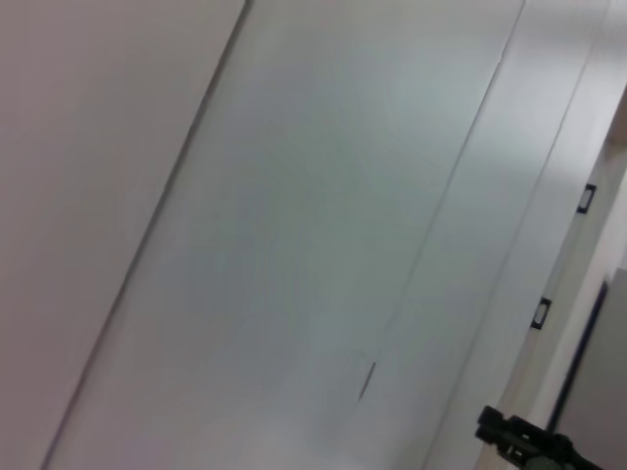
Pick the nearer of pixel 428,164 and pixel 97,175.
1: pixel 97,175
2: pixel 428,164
1
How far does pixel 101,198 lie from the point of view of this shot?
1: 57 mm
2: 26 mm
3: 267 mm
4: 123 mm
3
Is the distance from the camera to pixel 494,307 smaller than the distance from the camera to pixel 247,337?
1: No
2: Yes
1
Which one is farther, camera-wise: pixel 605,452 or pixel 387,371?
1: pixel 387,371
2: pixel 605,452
2
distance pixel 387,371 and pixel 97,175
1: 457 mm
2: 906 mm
1
